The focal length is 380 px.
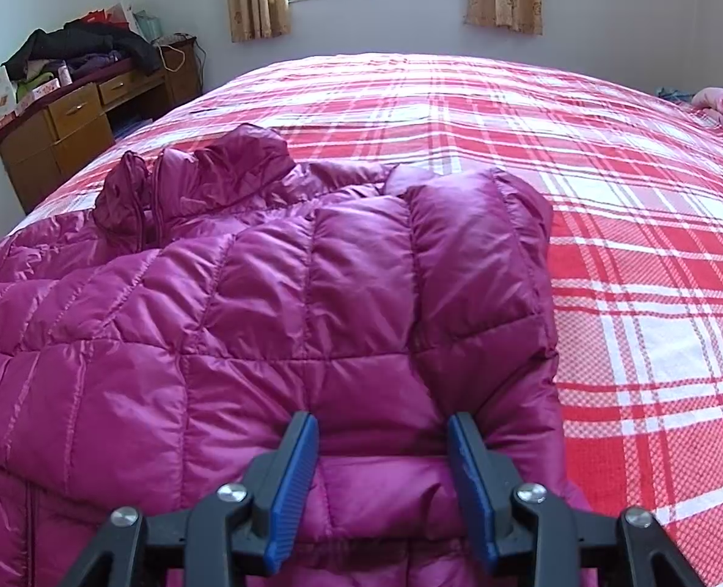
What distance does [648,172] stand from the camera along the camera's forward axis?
296 millimetres

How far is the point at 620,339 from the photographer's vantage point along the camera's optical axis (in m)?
0.146

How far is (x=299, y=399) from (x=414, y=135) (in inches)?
11.91

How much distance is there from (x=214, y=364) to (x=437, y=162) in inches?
9.45

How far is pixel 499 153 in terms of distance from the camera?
1.000 feet

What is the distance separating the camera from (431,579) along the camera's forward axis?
0.078 metres

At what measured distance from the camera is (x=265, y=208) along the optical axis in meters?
0.231

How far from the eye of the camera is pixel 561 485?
0.086 metres

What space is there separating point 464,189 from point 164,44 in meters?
2.221

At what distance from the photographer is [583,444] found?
11.3 cm

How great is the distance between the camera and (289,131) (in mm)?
386

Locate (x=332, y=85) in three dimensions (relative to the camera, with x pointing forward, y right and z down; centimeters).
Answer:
(59.0, -5.3, -36.8)

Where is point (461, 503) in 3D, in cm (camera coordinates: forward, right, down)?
(8.6, 2.6, 5.5)

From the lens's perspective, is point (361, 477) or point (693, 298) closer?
point (361, 477)

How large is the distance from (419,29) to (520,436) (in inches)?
81.99

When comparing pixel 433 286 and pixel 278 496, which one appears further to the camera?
pixel 433 286

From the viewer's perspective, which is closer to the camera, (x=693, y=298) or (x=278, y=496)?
(x=278, y=496)
